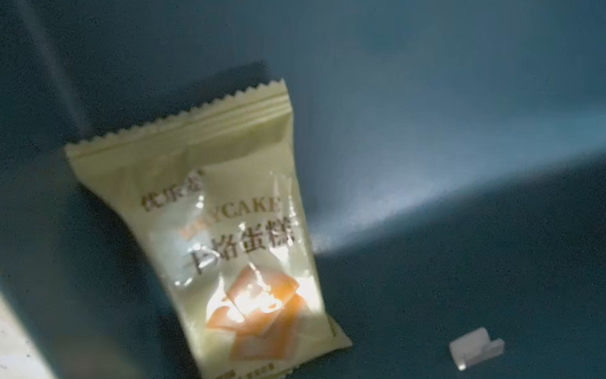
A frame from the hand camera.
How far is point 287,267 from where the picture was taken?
14.9 cm

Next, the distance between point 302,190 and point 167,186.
4.9 cm

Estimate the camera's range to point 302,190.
16.2 cm

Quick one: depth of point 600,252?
16.4 cm

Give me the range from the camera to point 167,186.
13.9 cm

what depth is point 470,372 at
14.3 cm

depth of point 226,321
15.2 cm

